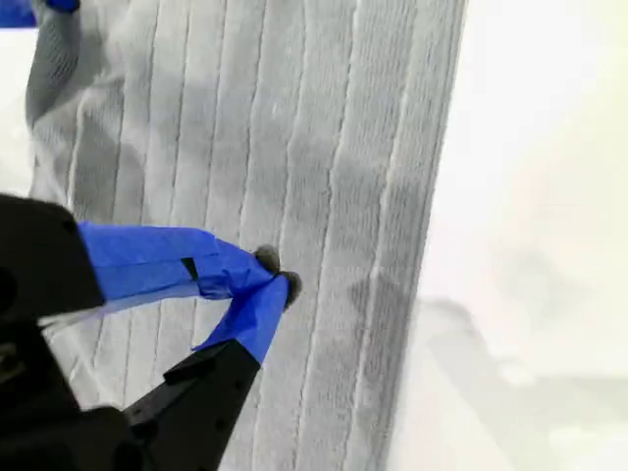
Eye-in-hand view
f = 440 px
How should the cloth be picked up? Pinch it gently by an edge
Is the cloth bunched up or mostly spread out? Mostly spread out
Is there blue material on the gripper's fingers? Yes, blue covering
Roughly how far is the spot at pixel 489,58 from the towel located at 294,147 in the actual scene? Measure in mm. 84 millimeters
